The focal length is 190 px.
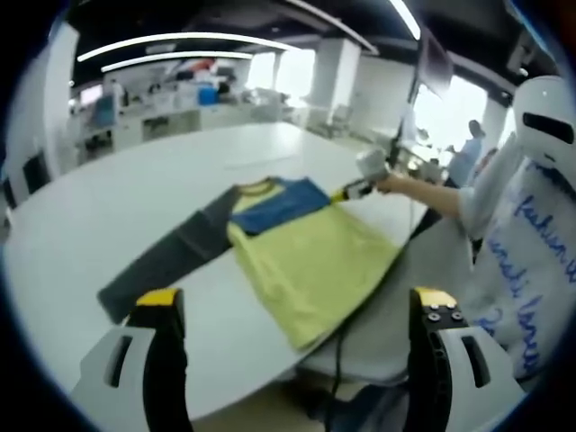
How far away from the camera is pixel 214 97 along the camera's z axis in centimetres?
207.0

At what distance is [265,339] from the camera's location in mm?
234

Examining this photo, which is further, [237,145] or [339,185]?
[237,145]

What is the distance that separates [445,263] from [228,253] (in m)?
0.458

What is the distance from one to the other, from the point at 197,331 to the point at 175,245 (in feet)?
0.626

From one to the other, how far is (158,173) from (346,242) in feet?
2.149

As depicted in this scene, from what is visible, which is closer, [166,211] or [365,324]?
[365,324]

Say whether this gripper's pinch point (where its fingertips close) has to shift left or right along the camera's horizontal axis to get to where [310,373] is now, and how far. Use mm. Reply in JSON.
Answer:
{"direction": "right", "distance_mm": 22}

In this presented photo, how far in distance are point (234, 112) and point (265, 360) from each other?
8.866 ft

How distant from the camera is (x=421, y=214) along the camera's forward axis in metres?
0.609

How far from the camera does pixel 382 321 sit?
276mm

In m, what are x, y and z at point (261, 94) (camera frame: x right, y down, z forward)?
(-0.489, -1.652, 2.334)

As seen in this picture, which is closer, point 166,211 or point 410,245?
point 166,211

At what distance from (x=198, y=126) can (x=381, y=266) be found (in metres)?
2.603

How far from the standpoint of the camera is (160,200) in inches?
17.33

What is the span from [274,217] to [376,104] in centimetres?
506.4

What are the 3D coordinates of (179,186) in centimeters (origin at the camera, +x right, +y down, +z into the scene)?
(-35.5, -7.3, 50.6)

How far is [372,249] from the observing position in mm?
416

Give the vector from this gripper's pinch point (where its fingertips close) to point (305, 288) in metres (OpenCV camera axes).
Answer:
(0.019, 0.085, 0.191)

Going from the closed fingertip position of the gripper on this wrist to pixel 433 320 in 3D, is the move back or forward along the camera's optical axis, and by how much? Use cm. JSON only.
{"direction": "back", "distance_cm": 6.5}

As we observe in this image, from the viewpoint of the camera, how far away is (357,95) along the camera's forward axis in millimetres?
4338

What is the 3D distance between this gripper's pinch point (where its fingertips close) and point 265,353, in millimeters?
183

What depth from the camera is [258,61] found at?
15.244ft

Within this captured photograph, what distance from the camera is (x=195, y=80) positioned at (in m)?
4.125

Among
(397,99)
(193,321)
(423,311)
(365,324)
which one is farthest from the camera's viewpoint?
(397,99)

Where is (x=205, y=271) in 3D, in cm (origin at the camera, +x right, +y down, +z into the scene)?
(-16.5, 11.1, 31.0)

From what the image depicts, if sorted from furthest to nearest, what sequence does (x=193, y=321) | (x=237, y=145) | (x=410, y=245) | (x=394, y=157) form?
1. (x=394, y=157)
2. (x=237, y=145)
3. (x=410, y=245)
4. (x=193, y=321)
